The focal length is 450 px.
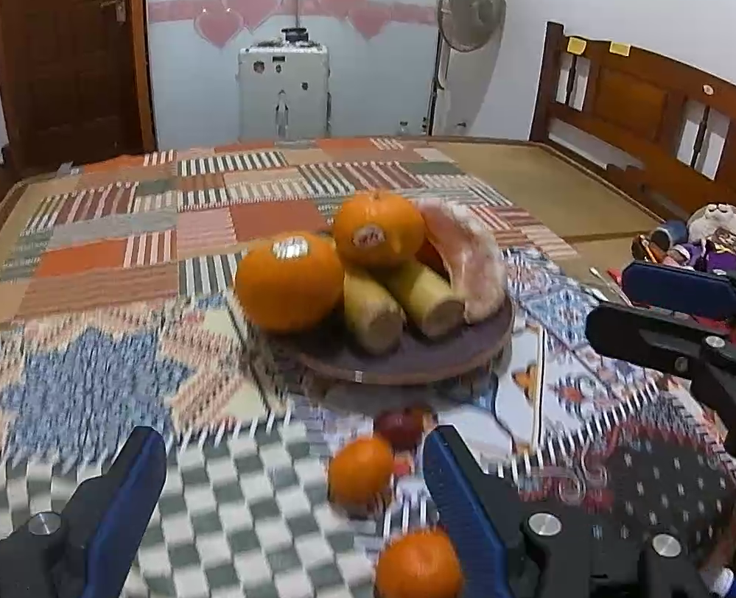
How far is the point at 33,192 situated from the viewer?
0.960 m

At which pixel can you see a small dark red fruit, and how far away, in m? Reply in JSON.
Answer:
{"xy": [399, 428], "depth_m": 0.242}

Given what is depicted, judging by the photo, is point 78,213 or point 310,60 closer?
point 78,213

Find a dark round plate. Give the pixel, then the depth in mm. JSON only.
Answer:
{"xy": [451, 354], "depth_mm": 296}

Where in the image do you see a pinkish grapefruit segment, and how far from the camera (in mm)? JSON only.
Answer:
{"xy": [469, 266], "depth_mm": 331}

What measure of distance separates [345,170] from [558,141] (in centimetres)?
101.8

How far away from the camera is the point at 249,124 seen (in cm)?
172.2

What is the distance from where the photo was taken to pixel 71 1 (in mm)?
1709

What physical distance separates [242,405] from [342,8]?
217.8cm

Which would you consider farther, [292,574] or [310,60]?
[310,60]

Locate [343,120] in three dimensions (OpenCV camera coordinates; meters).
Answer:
(-0.103, -0.916, 2.200)

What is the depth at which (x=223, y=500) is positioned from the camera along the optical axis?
8.04 inches

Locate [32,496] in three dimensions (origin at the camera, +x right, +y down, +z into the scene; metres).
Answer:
(-0.169, 0.102, 0.169)

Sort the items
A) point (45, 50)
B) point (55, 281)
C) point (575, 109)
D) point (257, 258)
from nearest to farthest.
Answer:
point (257, 258)
point (55, 281)
point (575, 109)
point (45, 50)

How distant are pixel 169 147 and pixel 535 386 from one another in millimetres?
2109

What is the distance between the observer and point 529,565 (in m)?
0.070

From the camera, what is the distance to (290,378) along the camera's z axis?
28.4 cm

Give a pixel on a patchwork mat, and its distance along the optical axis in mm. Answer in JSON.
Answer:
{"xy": [178, 218], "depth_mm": 859}

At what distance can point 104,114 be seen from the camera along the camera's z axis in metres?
2.171

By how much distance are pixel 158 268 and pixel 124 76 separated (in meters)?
2.122

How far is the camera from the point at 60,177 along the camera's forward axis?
104.1cm
